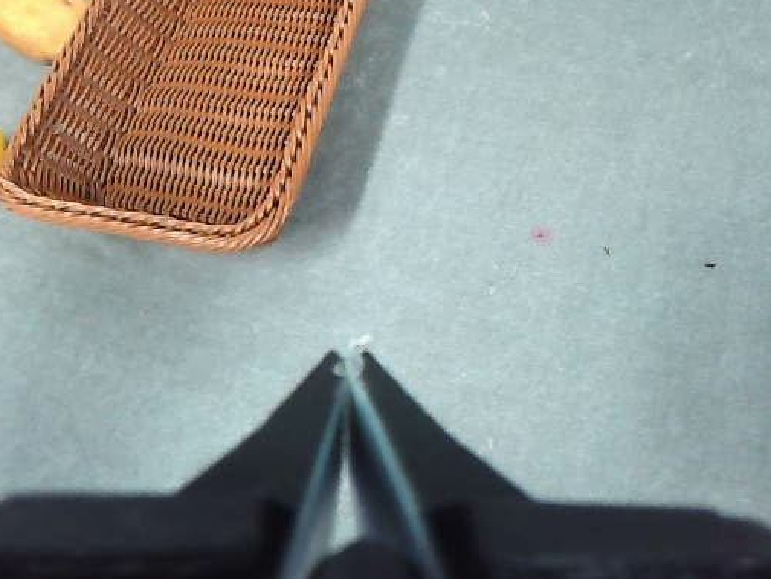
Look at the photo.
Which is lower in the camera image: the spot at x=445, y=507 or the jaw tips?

the spot at x=445, y=507

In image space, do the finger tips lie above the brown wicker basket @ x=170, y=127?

no

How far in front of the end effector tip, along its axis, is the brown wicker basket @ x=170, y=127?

around 35.0 cm

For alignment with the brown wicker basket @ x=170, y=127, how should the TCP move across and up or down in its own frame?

left: 12.7 cm and down: 3.2 cm

